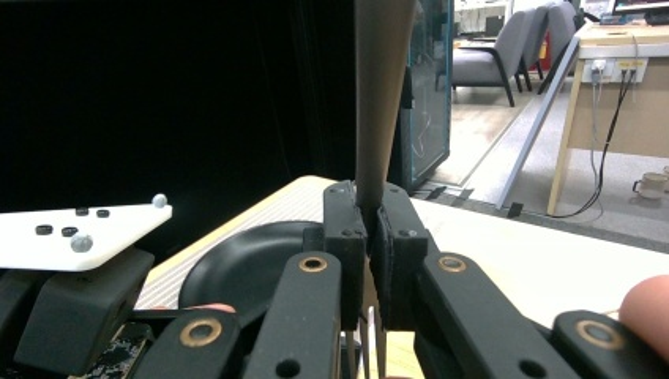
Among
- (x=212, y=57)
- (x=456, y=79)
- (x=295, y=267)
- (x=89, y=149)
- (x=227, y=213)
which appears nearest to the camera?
(x=295, y=267)

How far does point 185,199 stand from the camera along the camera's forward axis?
1.208 m

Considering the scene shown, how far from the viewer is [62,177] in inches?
35.79

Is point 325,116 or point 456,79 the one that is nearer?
point 325,116

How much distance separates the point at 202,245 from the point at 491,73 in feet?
10.138

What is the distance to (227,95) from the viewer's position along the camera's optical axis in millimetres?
1270

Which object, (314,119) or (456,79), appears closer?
(314,119)

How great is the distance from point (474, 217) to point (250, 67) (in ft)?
3.638

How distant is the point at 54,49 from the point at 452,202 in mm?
1629

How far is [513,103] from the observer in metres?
2.993

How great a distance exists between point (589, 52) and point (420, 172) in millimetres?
869

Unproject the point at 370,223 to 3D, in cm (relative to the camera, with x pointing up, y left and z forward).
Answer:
(-1.0, -1.0, 9.6)

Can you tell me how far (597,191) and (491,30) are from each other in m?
3.412

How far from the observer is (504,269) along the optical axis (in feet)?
1.282

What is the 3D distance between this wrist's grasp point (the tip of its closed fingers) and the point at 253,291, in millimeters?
324

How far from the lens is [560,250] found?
1.331 feet

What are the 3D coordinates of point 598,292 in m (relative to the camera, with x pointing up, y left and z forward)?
(-0.105, -0.269, 0.344)

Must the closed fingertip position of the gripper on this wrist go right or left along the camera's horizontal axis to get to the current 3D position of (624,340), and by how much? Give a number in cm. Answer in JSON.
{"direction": "right", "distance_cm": 3.8}

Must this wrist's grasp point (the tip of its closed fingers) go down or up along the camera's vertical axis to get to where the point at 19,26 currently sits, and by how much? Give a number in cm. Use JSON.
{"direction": "up", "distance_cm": 38.6}

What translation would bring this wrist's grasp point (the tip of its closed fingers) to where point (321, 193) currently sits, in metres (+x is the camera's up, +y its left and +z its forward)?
(-0.001, 0.030, 0.496)

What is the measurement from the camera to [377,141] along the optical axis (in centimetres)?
7.3

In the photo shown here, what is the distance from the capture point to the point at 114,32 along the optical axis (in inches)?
37.03

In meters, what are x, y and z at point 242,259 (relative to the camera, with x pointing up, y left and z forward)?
(-0.092, 0.119, 0.450)

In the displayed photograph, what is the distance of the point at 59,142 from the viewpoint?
891 millimetres

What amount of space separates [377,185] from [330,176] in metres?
1.600

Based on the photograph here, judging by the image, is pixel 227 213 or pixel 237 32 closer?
pixel 237 32

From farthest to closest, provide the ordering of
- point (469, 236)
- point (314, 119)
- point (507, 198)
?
point (507, 198) > point (314, 119) > point (469, 236)
